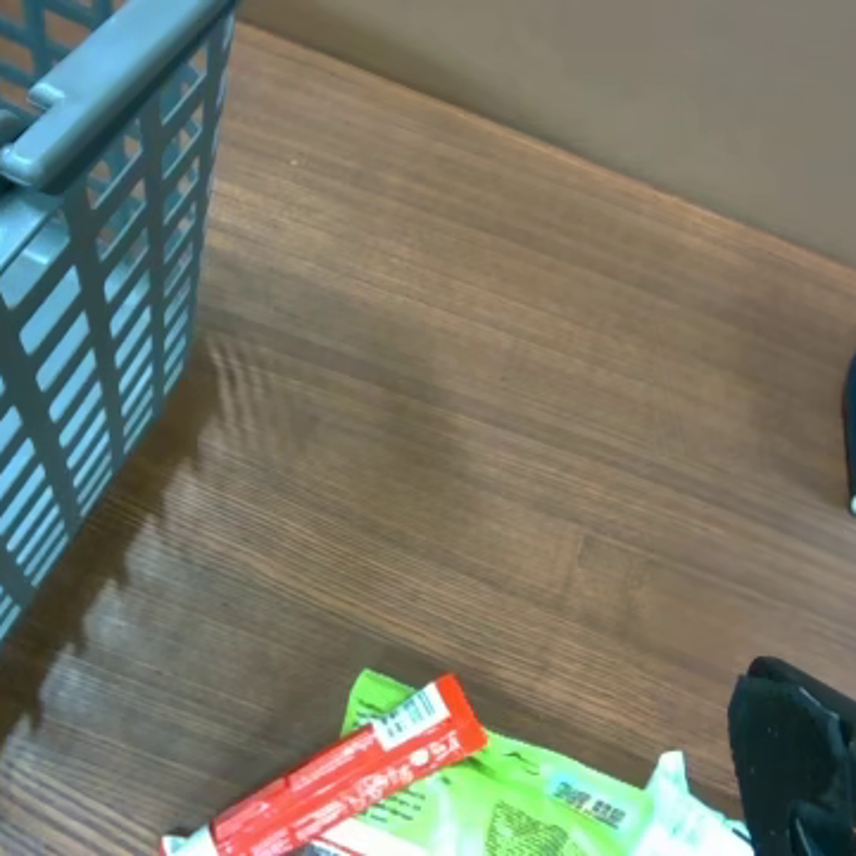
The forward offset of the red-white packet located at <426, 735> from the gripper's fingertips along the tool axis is 17 centimeters.
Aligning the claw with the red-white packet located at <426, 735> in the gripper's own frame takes 3 centimeters to the right and 20 centimeters down.
